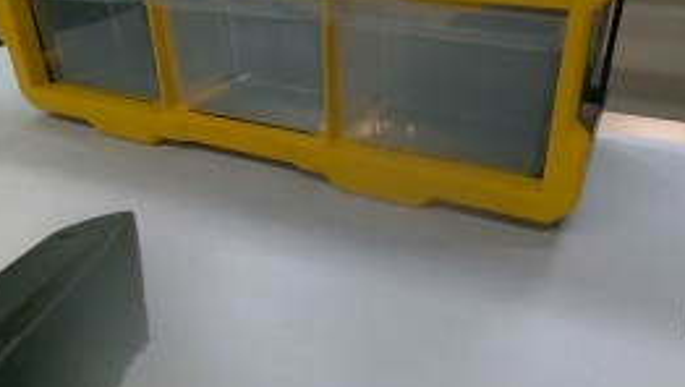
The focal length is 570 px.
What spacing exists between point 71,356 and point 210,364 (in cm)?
14.6

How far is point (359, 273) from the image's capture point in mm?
255

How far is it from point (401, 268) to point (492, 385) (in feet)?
0.245

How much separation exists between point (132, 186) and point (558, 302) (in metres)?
0.237

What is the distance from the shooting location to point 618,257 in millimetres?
258

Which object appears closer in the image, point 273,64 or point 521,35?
point 521,35

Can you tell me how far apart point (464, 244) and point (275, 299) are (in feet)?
0.307

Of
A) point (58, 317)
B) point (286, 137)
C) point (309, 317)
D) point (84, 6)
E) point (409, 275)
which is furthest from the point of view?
point (84, 6)

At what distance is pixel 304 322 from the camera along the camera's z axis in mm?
228

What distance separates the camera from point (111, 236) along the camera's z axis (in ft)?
0.269

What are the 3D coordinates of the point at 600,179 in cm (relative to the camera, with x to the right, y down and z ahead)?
(14.9, -0.8, 32.1)

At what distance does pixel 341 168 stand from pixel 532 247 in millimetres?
110

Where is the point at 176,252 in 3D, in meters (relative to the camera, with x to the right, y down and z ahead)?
(-0.078, 0.028, 0.273)

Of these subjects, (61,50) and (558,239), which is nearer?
(558,239)

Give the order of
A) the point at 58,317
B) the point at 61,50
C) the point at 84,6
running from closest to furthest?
the point at 58,317 → the point at 84,6 → the point at 61,50

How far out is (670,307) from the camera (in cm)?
22.6

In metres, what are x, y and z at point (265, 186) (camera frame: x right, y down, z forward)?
(-0.044, -0.004, 0.327)

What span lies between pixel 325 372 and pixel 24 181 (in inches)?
9.34

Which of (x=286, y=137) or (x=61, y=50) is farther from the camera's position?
(x=61, y=50)

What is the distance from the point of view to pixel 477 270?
25.3 centimetres

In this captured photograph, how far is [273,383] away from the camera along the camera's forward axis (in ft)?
0.661

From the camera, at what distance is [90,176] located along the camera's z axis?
0.344 meters

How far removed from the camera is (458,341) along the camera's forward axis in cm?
21.6
